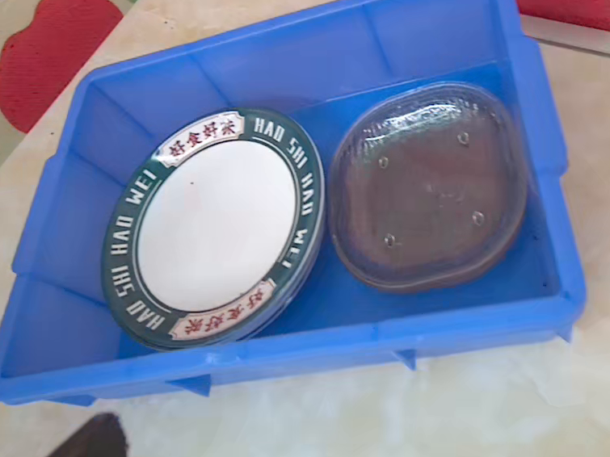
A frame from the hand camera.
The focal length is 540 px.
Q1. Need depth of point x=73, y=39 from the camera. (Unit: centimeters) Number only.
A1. 71.2

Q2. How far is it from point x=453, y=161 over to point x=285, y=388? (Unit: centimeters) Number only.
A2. 19.2

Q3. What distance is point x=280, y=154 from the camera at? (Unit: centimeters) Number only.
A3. 43.6

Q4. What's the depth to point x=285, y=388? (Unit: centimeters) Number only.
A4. 40.8

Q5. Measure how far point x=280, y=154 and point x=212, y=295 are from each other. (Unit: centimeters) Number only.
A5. 11.0

